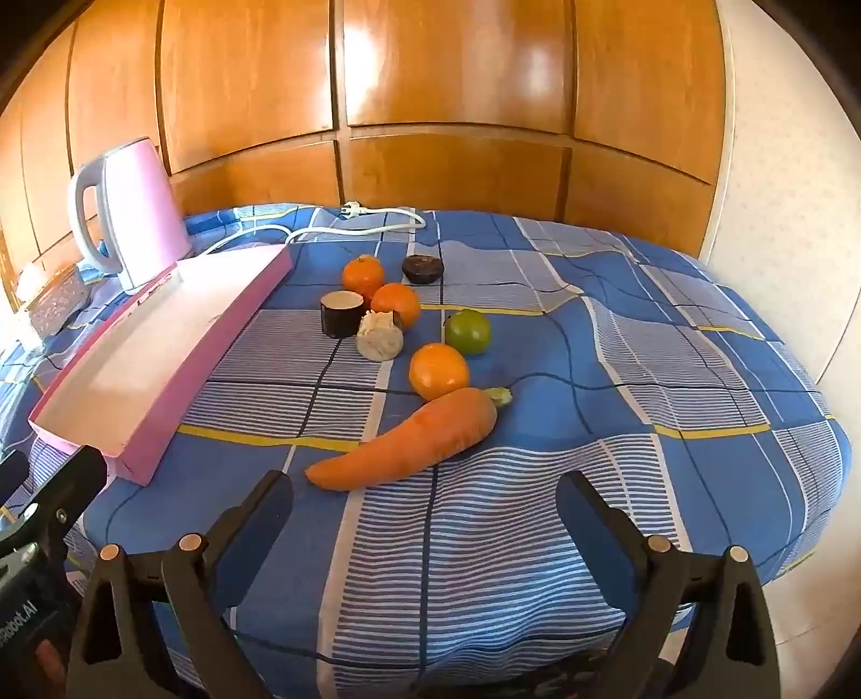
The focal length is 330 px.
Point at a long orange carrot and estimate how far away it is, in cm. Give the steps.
Position in the image: (456, 421)
Edges: (329, 489), (492, 401)
Apparent size = sqrt((492 - 329)^2 + (489 - 401)^2) = 185 px
Real size ≈ 9.3 cm
Depth = focal length * real size / apparent size = 330 * 9.3 / 185 = 16.6 cm
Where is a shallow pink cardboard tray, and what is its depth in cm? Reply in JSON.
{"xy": [166, 365], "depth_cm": 22.3}
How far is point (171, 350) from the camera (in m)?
0.24
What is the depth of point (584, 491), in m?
0.09
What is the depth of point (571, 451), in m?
0.17
